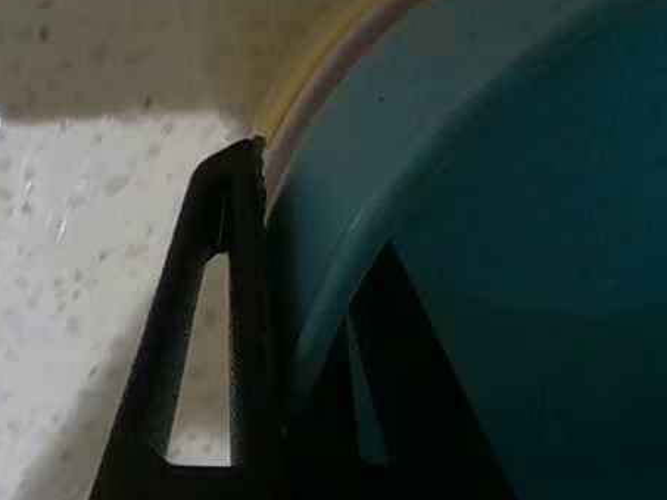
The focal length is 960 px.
**Question:** What depth does the camera see the point at (246, 21) at?
**Answer:** 18.4 centimeters.

**Question:** The point at (41, 200) is how far from the camera?
**Answer:** 18.5 centimeters.

**Question:** Which is closer to the camera if you compare the point at (660, 390) and the point at (198, 427)?
**Answer:** The point at (660, 390).

**Question:** Say whether the point at (99, 168) is located less than 11 centimeters from the camera that shot this.
**Answer:** No.

**Question:** I want to know how far the point at (13, 444) is from the camera.
**Answer:** 20.4 centimeters.

**Question:** At what distance from the camera does the point at (145, 191) appear?
**Answer:** 19.1 centimeters.

**Question:** Can you measure the point at (99, 168) to the point at (246, 21)?
**Answer:** 4.1 centimeters.

